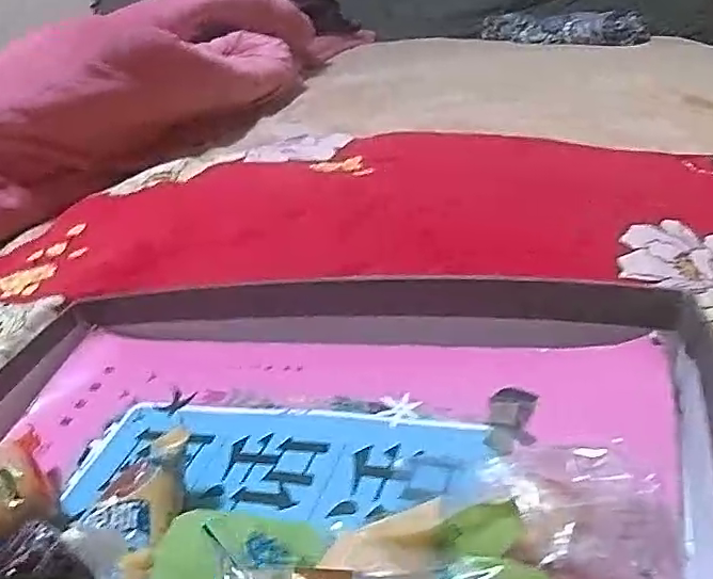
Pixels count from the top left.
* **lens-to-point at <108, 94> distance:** 752 mm
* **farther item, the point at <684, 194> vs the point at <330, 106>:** the point at <330, 106>
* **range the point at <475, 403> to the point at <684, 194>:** 290 mm
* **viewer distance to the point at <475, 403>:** 241 mm
